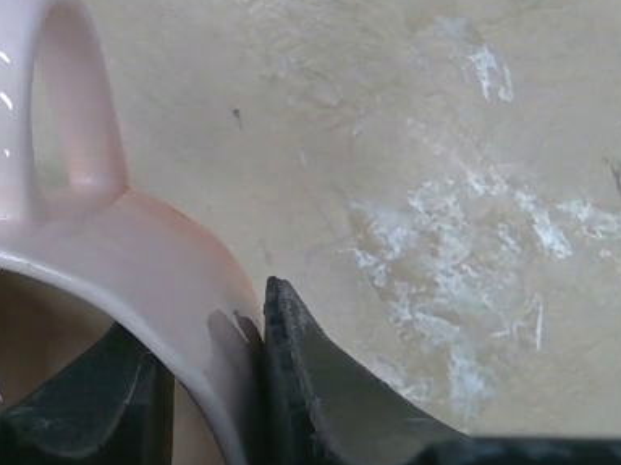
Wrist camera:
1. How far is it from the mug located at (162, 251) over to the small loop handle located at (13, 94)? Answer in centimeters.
Approximately 3.9 centimeters.
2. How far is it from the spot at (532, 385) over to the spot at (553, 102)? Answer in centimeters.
Approximately 12.0 centimeters.
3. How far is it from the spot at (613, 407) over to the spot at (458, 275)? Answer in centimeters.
Approximately 8.6 centimeters.
